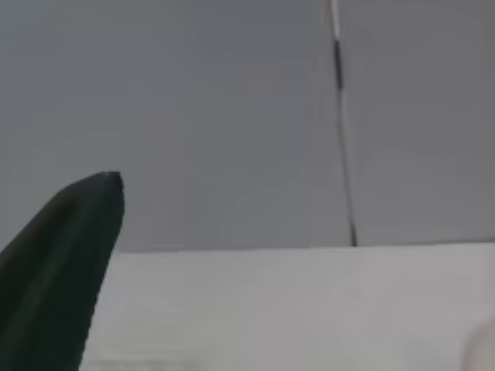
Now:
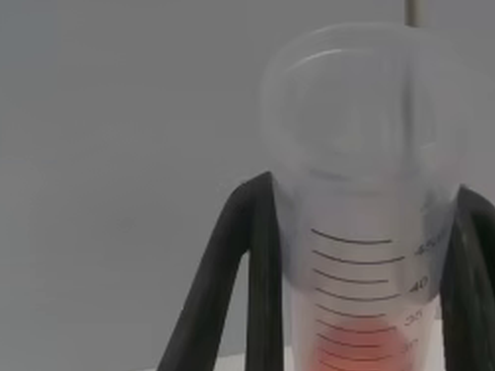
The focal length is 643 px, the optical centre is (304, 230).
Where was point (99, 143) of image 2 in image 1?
[117, 83]
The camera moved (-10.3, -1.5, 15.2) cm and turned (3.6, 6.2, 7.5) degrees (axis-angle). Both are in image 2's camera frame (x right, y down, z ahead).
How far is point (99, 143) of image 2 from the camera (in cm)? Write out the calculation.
Same point in image 1: (117, 83)
Lens distortion: small
With the camera's turn undone = (117, 83) rotated by (-3.6, -6.2, -7.5) degrees = (26, 151)
Parallax in x = 26 - 99 = -73 px
Pixels from centre = 26 - 304 = -278 px
Depth = (focal length · move right - pixels from centre · move ahead) / parallax = (643 · (-10.3) - (-278) · 15.2) / (-73) = (-6622.9 - (-4225.6)) / (-73) = -2397.3 / (-73) = 32.8 cm
